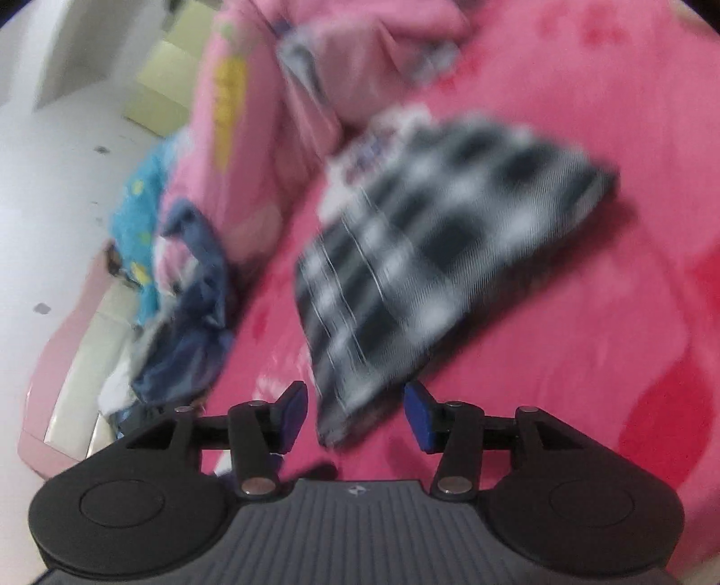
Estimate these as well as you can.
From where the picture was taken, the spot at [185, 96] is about 5.5 ft away.
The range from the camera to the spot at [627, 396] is 0.3 ft.
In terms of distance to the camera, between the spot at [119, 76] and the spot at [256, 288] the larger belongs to the spot at [119, 76].
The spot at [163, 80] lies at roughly 5.2 ft from the camera.
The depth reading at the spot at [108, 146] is 5.3 ft.
